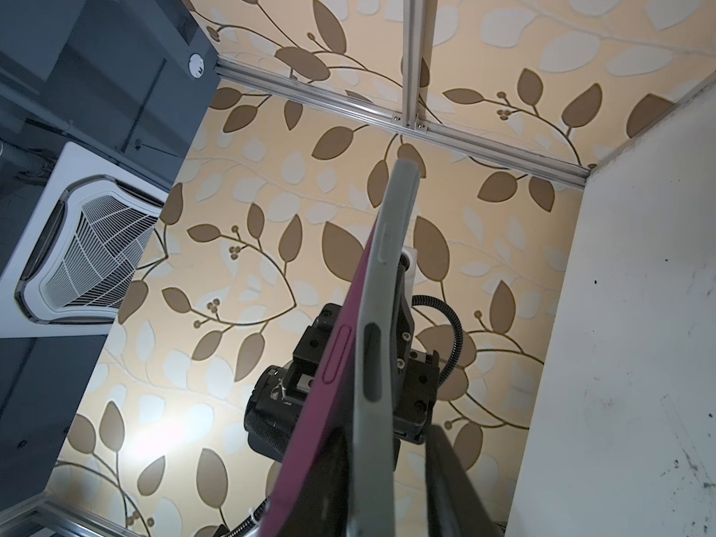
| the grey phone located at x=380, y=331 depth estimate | 0.098 m. |
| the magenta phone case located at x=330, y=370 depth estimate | 0.091 m. |
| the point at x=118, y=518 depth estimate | 0.734 m. |
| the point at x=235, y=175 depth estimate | 0.824 m. |
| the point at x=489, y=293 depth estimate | 0.691 m. |
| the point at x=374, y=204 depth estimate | 0.762 m. |
